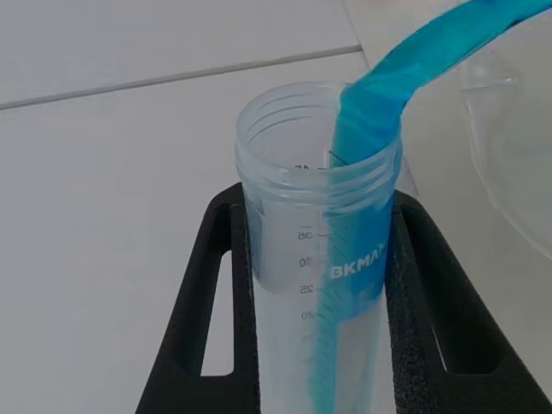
Is the point at x=87, y=55 further away from the camera than the point at x=4, y=322? (Y/N)
Y
In the actual world, the point at x=287, y=37 is how far from the point at x=44, y=137? Roughly is fine.
Best guess: 195 mm.
Camera distance of the point at x=124, y=335? Roughly is fine.
I'd estimate 339 mm.
